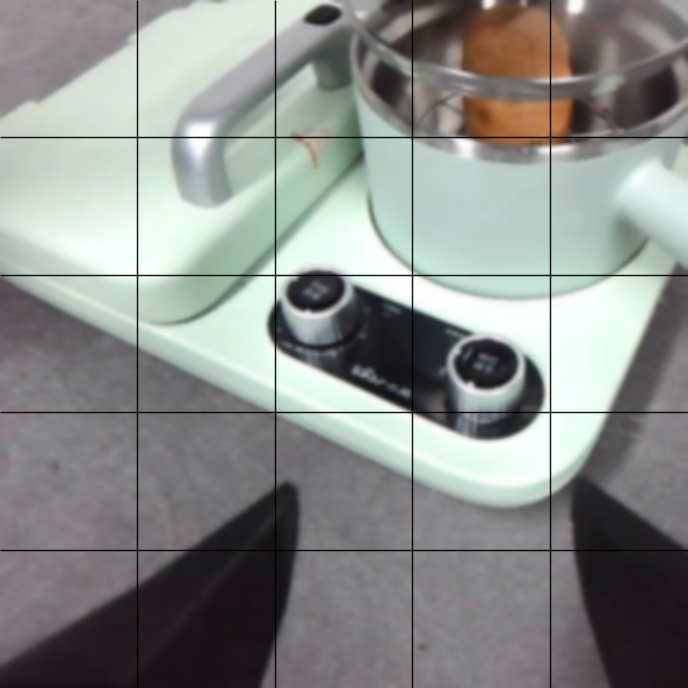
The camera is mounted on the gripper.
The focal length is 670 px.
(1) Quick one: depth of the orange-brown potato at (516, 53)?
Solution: 31.0 centimeters
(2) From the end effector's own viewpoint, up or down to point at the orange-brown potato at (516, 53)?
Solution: up
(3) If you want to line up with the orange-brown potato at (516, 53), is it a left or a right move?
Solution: right
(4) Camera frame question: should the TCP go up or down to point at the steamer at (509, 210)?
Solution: up
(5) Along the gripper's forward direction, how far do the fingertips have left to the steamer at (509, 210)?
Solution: 18.0 centimeters
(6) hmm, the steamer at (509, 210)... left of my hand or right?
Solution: right
